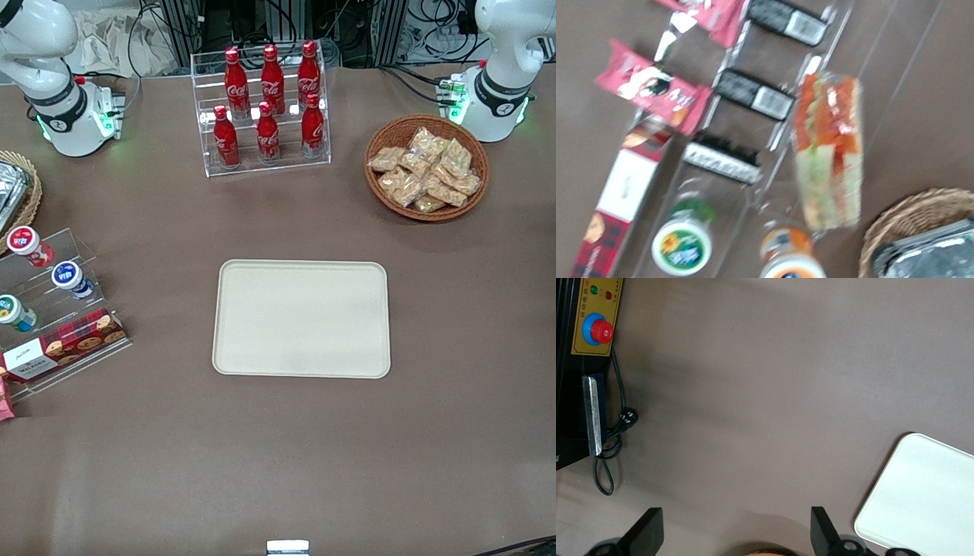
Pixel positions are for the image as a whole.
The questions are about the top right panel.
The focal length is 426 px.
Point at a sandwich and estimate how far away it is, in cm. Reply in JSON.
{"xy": [831, 151], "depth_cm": 29.8}
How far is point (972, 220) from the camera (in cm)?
51.1
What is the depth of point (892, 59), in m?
0.523
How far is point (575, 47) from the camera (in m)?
0.517
